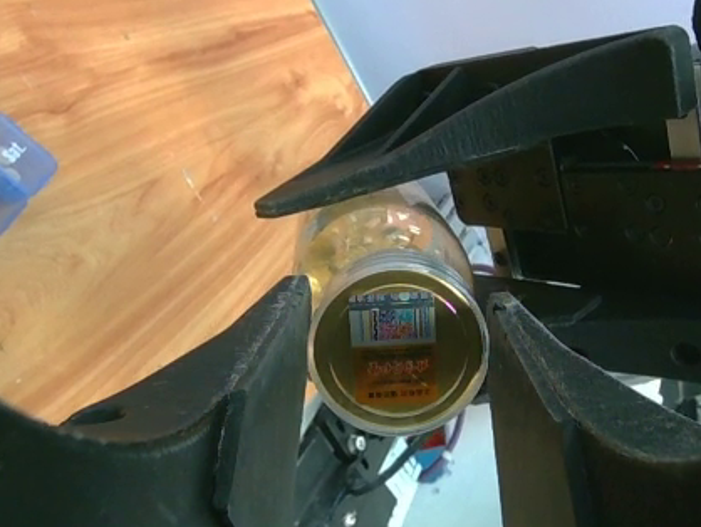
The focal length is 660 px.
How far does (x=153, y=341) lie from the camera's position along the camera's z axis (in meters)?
0.391

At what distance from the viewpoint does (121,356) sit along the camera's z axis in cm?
37.1

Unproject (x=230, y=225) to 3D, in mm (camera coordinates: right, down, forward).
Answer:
(-84, -27, 469)

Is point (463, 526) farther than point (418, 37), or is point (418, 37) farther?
point (418, 37)

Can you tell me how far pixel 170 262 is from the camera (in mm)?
418

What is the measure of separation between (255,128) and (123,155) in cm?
13.6

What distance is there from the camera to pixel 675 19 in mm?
613

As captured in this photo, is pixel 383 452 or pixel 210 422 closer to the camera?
pixel 210 422

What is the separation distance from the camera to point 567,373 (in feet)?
0.301

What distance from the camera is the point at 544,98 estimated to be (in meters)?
0.166

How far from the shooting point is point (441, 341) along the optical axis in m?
0.139

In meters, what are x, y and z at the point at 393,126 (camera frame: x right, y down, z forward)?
(0.014, -0.045, 0.213)

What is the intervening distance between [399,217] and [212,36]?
1.320 feet

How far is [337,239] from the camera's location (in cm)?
17.3

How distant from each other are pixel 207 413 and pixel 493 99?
0.123m

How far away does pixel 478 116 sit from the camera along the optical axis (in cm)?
17.2

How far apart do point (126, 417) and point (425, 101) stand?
6.09 inches

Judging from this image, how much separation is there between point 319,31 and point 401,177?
0.523 metres

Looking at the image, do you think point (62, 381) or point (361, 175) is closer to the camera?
point (361, 175)

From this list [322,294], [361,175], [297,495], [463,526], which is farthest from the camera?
[361,175]

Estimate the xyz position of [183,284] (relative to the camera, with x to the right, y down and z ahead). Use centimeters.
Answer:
(-10.4, 1.2, 42.0)

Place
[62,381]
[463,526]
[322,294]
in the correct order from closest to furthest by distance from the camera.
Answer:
[463,526] < [322,294] < [62,381]

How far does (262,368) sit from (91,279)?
0.993 feet
